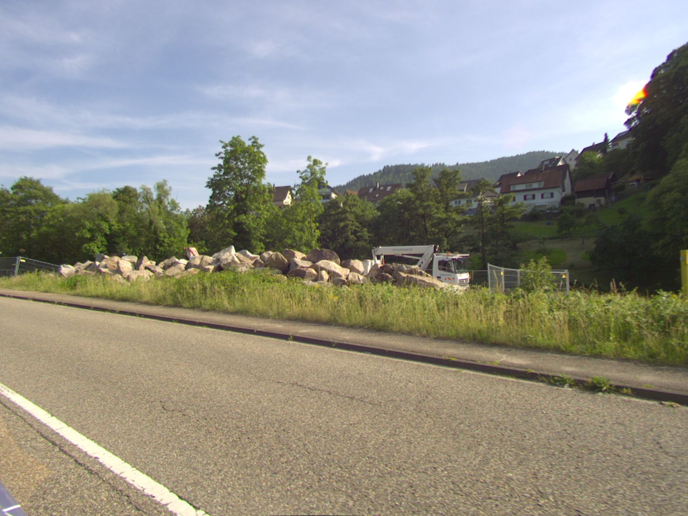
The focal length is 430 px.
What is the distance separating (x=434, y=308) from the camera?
808 cm

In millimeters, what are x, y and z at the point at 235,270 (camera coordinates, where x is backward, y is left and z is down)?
(-16126, 4140, 472)

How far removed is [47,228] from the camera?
5843 cm

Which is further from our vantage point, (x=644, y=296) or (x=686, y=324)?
(x=644, y=296)

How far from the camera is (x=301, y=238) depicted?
129ft

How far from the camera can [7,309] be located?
46.6 feet

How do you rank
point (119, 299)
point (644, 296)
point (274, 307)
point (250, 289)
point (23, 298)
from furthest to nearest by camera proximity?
point (23, 298), point (119, 299), point (250, 289), point (274, 307), point (644, 296)

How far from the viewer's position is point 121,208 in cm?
5152

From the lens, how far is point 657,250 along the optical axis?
6290 cm

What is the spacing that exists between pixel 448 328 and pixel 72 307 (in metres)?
12.6

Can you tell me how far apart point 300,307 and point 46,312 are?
8950 millimetres

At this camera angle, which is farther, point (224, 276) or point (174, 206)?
point (174, 206)

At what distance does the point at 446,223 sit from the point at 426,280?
57806mm

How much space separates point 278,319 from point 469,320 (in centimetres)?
438

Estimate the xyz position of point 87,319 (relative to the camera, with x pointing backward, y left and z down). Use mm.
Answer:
(-11439, 7102, 1641)

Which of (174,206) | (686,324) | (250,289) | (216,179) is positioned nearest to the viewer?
(686,324)

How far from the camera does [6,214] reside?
168ft

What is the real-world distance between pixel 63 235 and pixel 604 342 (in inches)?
2294

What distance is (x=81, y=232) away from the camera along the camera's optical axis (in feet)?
146

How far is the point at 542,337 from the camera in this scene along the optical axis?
6.81m

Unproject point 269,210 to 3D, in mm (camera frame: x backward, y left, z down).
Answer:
(-43060, 7557, -4681)

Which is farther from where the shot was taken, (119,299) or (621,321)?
(119,299)

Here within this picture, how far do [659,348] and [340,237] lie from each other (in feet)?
241
